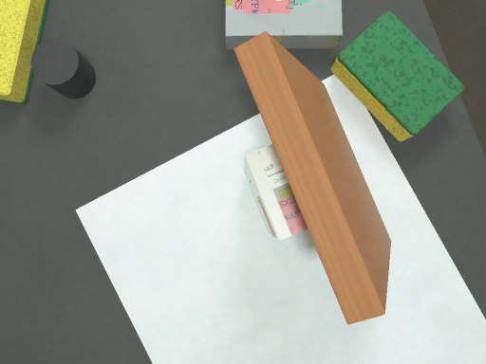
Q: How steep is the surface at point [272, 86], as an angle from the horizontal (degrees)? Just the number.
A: 21
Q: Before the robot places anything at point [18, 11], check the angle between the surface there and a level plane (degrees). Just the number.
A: 1
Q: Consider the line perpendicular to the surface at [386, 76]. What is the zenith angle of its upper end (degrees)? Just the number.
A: 0
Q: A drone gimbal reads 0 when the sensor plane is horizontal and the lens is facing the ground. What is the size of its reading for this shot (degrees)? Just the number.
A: 4
